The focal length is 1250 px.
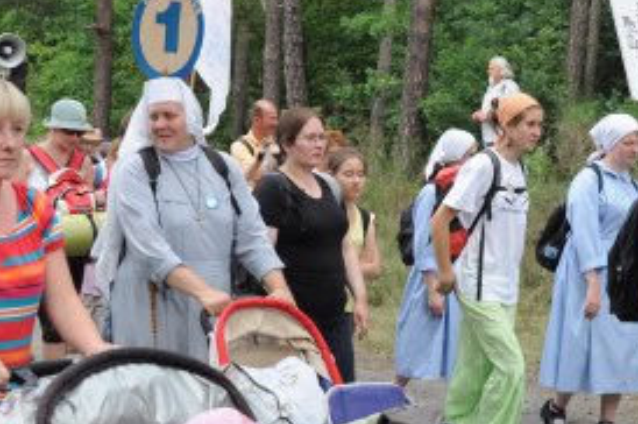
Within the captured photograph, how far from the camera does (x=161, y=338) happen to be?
17.9ft

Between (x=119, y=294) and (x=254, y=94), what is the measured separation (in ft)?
108

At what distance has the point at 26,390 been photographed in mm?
3545

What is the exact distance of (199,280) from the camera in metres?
5.16

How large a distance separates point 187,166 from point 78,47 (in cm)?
3080

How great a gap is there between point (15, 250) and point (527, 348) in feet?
27.2

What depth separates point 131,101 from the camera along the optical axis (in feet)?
112

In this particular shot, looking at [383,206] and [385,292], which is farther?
[383,206]

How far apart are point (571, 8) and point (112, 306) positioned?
23.7 m

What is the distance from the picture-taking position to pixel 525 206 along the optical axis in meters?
7.21

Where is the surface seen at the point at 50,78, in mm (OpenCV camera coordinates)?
(-7322, -3641, 35035)

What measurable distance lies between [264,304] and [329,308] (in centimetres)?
156

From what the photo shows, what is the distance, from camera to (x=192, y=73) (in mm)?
6717

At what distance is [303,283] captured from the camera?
6.39 m

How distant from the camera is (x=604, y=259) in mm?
7898

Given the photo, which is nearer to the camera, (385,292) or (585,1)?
(385,292)

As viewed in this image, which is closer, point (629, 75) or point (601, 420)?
point (629, 75)

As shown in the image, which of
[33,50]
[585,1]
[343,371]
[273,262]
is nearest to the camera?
[273,262]

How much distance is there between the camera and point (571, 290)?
27.0ft

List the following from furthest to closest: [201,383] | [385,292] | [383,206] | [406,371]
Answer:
[383,206], [385,292], [406,371], [201,383]

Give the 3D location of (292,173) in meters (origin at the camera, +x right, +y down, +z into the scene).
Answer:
(-0.13, -0.20, 6.47)

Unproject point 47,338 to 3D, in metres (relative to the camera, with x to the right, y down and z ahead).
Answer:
(-1.75, 0.83, 8.24)

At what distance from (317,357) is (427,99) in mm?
19958
